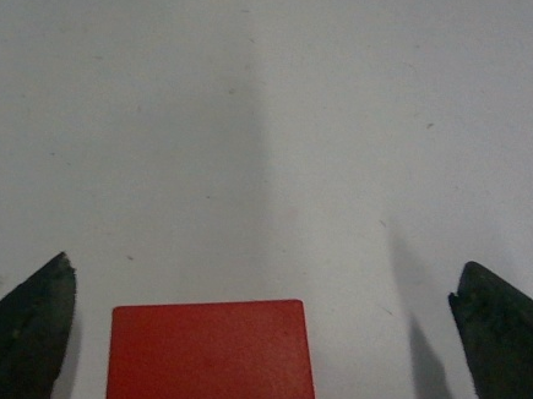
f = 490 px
**How far from the tips of my gripper is the red magnetic block near column 205, row 373?**
approximately 0.027 m

